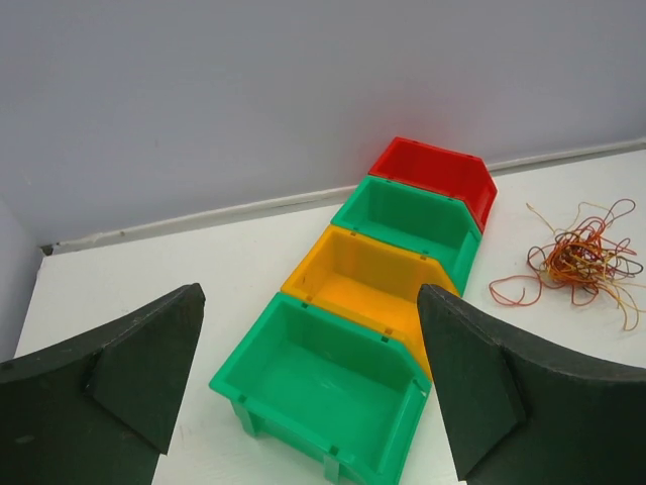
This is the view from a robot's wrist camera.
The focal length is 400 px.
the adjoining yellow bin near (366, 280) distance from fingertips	0.372 metres.
